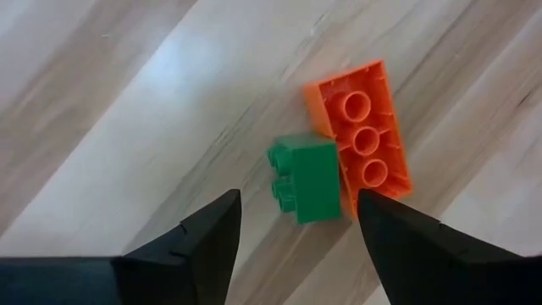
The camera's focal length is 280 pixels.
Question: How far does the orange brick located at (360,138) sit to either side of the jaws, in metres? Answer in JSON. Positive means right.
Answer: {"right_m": 0.030}

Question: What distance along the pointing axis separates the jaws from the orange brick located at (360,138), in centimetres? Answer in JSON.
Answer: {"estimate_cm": 2.5}

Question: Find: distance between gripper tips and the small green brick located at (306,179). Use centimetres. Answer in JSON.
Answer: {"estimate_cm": 1.0}

